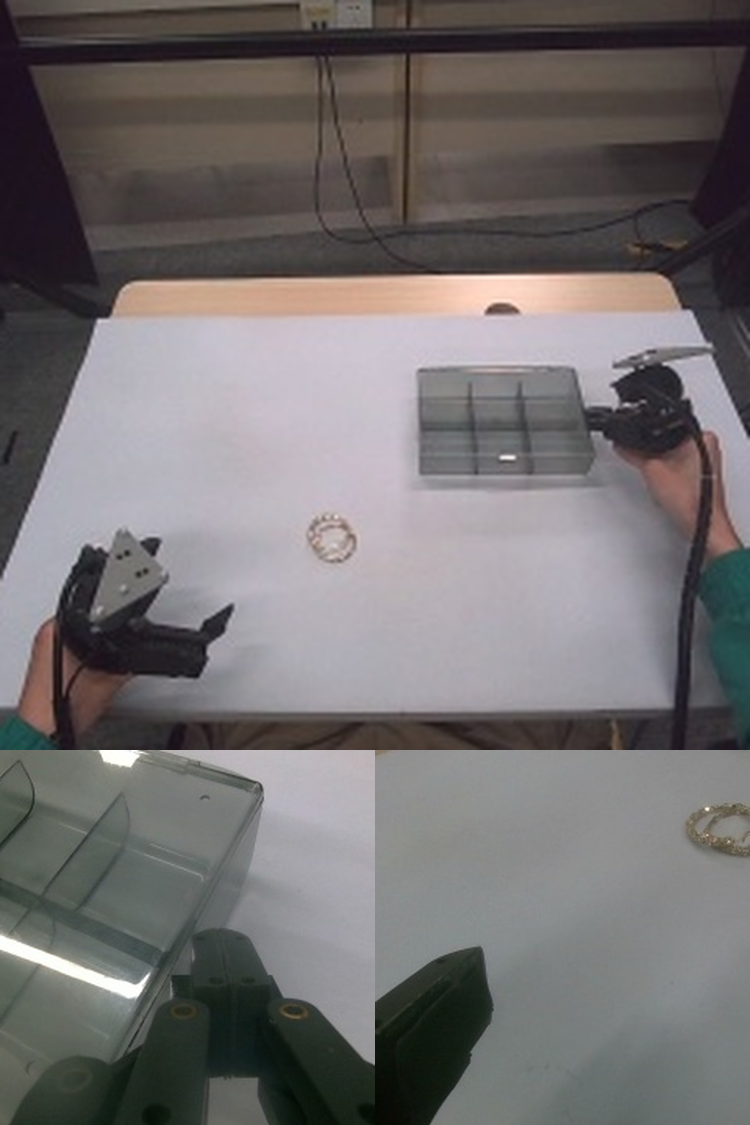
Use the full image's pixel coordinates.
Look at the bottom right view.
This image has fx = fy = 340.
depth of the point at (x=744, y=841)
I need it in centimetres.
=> Approx. 18.5 cm
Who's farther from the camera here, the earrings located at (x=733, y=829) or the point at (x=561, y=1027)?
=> The earrings located at (x=733, y=829)
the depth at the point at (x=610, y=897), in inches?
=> Approx. 7.3 in
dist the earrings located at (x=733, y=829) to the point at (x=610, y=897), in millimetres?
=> Approx. 89 mm
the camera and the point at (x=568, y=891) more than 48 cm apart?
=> No
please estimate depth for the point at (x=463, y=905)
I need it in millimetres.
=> Approx. 212 mm
